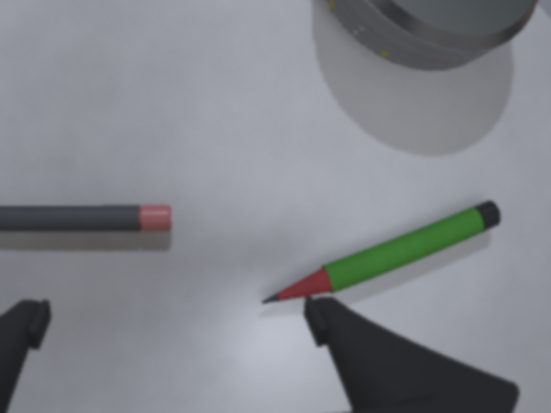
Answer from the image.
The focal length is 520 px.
Input: Which would the camera see as farther away: the pen at x=39, y=219 or the surface at x=464, y=148?
Output: the surface at x=464, y=148
Input: How far away does the surface at x=424, y=59 sit from the point where this was shot?
Output: 171 mm
Input: If I'm looking through this camera, how far away is the surface at x=324, y=122?
Output: 182 mm
